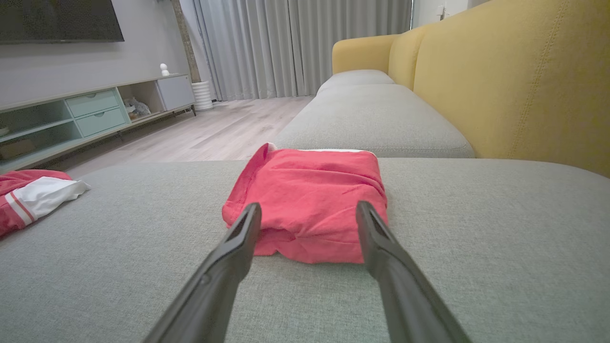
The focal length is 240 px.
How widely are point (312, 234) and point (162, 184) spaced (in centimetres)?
32.9

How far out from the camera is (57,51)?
5.787ft

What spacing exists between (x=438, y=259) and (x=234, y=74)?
406.4cm

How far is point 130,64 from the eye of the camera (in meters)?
2.393

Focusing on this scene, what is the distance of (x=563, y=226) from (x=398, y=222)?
173 mm

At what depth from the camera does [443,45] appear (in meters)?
0.908

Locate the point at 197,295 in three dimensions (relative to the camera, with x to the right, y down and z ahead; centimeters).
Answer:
(-3.0, 2.9, 6.5)

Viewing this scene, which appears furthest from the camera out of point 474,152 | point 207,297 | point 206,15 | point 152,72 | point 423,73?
point 206,15

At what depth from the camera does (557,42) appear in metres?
0.392

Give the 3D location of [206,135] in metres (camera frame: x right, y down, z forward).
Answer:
(-0.893, -0.499, 2.102)

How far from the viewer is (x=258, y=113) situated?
2726 millimetres

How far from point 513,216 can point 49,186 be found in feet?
2.239

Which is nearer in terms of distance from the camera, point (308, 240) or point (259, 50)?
point (308, 240)

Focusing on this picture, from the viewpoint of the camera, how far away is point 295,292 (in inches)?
7.75

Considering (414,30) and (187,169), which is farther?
(414,30)

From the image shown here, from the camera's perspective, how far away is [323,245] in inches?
7.82

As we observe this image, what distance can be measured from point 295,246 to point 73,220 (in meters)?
0.349

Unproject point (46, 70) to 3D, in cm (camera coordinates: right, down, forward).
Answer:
(-202.7, -94.3, 170.7)

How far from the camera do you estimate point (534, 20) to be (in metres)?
0.422

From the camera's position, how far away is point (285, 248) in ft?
0.714

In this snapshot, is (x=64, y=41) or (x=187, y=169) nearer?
(x=187, y=169)

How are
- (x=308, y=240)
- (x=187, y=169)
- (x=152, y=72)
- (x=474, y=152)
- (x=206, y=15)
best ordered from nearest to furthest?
(x=308, y=240) → (x=187, y=169) → (x=474, y=152) → (x=152, y=72) → (x=206, y=15)
